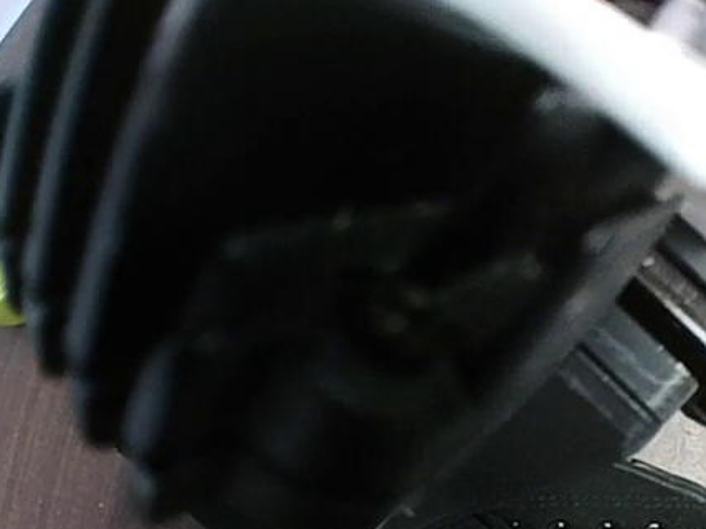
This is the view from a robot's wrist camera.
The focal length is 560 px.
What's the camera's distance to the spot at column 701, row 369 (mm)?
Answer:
78
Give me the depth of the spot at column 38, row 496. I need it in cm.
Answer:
24.6
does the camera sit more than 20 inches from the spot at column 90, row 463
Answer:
Nope
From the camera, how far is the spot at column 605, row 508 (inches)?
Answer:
6.1
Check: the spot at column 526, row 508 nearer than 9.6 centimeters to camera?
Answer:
Nope
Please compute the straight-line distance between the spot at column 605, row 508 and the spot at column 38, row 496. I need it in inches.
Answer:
10.7
